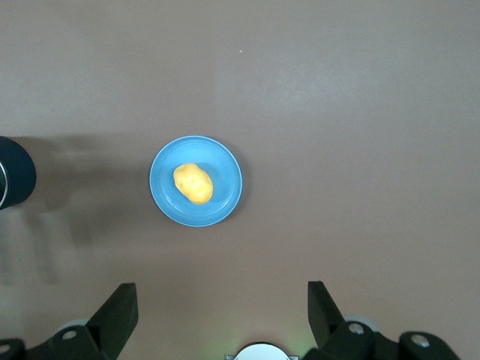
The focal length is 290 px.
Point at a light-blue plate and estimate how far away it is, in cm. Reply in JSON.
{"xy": [202, 150], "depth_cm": 61.3}
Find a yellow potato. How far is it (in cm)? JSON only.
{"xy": [193, 183], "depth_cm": 57.2}
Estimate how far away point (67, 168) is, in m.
0.64
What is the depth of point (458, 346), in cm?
68.8
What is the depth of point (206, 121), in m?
0.61
